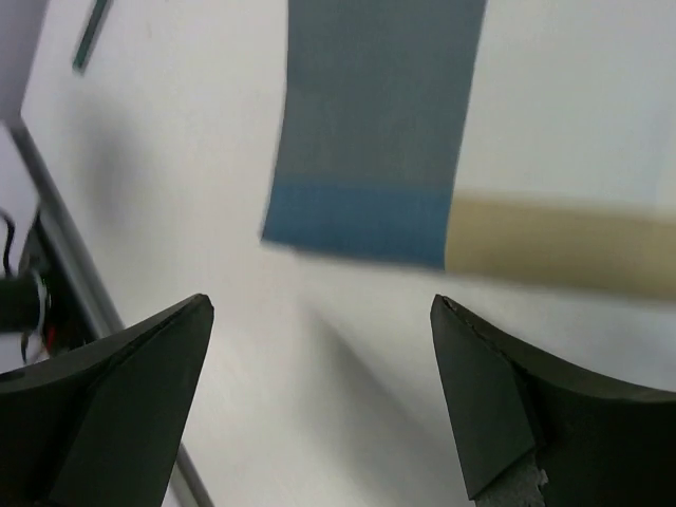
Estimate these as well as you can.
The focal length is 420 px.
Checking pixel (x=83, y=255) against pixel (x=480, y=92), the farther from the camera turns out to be pixel (x=83, y=255).
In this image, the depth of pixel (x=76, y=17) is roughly 0.428 metres.
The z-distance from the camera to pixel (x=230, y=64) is 0.268 metres.
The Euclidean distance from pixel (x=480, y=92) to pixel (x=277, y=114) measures 0.120 metres.
